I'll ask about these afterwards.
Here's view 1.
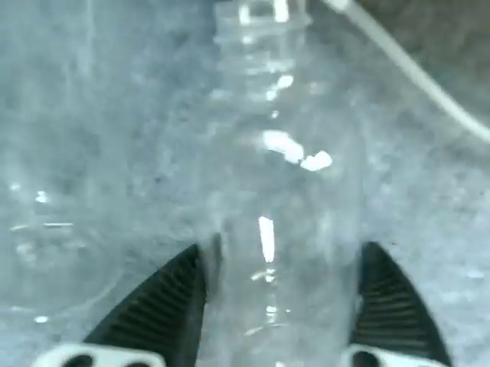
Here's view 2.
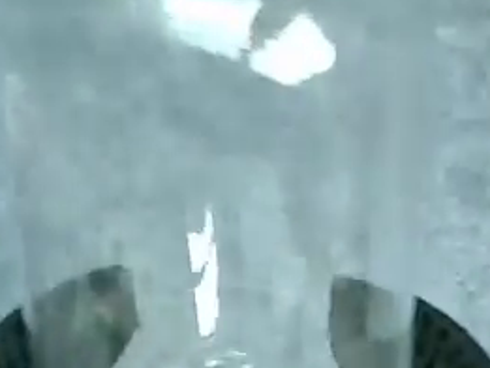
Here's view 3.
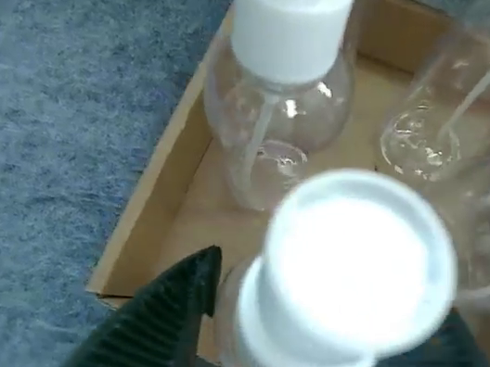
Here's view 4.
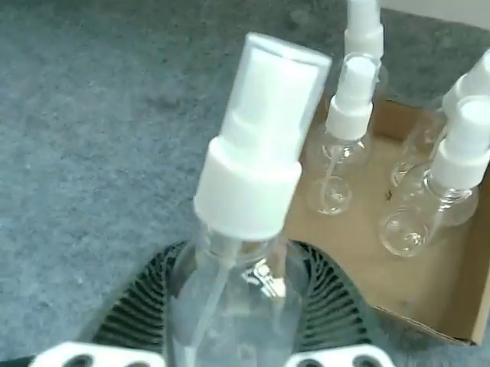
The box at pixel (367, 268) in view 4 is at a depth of 26.3cm.
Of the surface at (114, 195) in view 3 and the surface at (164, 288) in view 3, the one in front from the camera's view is the surface at (164, 288) in view 3.
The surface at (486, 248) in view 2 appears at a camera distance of 19.0cm.
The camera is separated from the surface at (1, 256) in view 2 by 19.2cm.
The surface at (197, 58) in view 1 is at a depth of 8.7cm.
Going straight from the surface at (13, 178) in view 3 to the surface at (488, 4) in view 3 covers 20.0cm.
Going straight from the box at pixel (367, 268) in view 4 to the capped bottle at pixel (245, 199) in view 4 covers 21.2cm.
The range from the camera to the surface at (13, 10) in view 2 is 16.9cm.
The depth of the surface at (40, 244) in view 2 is 18.8cm.
